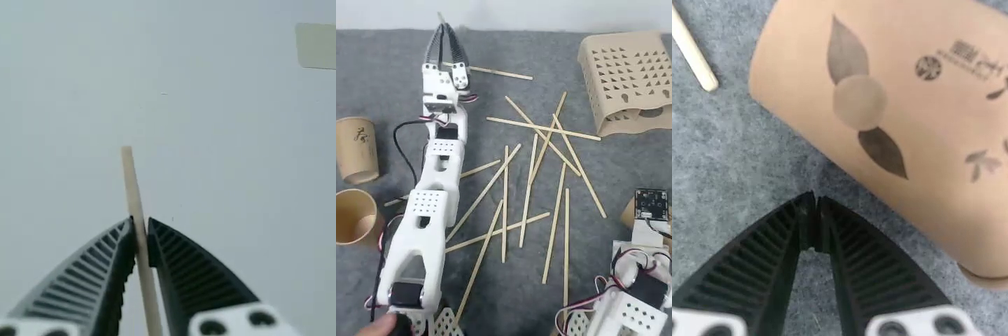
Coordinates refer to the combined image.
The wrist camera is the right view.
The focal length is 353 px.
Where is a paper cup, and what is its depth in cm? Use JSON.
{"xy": [921, 116], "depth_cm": 8.0}
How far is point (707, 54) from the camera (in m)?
0.131
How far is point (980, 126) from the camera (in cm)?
7.7
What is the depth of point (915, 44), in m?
0.080
